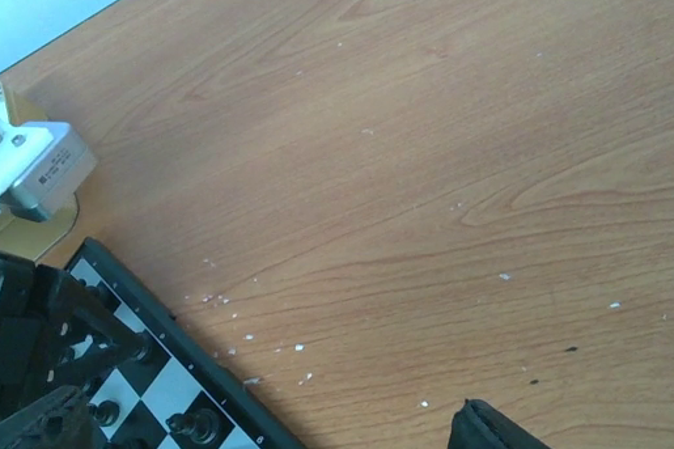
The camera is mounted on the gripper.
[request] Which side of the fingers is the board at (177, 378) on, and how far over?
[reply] Roughly 2.3 inches left for the board at (177, 378).
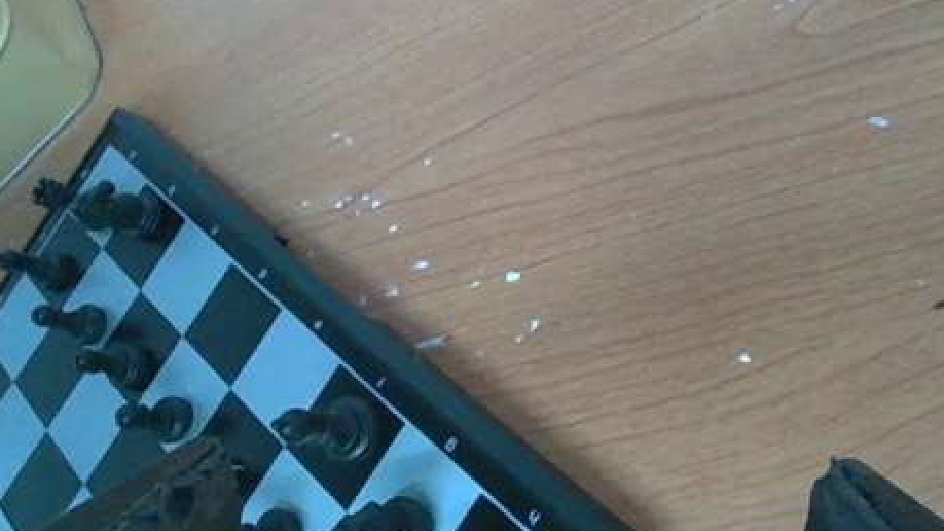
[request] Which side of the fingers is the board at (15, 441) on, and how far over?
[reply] Roughly 7.7 inches left for the board at (15, 441).
